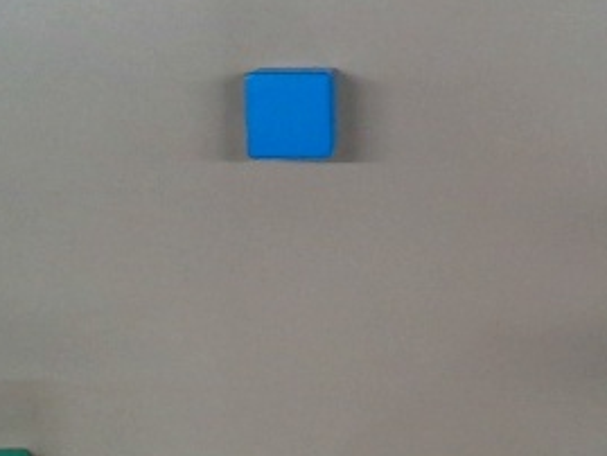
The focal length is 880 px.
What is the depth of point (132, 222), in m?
0.575
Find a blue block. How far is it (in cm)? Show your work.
Location: (287, 102)
Opposite edges: (247, 114), (335, 114)
Span in pixels = 335 - 247 = 88 px
Real span ≈ 5.1 cm
Depth = focal length × real span / span in pixels = 880 × 5.1 / 88 = 51.0 cm
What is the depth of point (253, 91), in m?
0.503
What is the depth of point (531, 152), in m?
0.556
